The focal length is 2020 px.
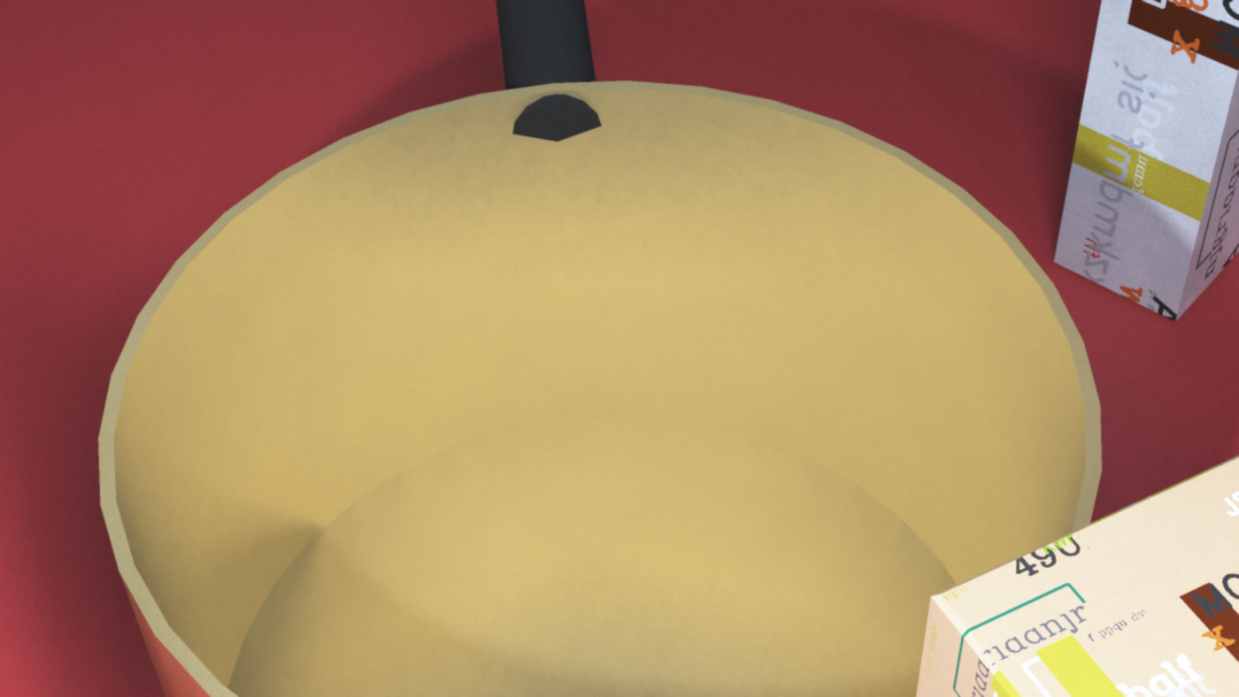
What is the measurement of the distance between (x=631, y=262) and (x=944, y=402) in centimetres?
8.8

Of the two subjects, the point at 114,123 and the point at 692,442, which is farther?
the point at 114,123

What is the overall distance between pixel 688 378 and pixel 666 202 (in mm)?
61

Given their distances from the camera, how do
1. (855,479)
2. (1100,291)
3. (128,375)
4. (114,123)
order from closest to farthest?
(128,375) → (855,479) → (1100,291) → (114,123)

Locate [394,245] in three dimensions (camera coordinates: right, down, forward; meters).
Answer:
(-0.055, -0.025, 0.489)

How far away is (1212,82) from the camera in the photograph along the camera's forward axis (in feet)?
1.708

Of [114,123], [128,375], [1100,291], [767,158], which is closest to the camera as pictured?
[128,375]

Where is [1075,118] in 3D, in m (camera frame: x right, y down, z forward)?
(0.145, -0.073, 0.644)

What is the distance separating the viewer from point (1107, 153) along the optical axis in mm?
558

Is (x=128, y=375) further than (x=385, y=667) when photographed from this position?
No

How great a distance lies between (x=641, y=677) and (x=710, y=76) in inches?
9.51

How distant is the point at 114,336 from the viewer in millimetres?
584

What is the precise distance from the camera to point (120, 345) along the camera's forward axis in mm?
581

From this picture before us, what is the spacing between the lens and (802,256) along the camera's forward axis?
49.4 centimetres

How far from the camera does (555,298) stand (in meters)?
0.520

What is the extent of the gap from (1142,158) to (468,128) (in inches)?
7.61

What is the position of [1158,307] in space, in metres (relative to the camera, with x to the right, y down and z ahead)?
(0.154, -0.012, 0.579)

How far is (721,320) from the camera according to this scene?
1.709 feet

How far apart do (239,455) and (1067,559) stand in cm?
26.2

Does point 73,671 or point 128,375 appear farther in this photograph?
point 73,671

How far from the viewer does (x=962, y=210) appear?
1.463 ft

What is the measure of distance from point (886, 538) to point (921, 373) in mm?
54

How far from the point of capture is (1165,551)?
264 mm
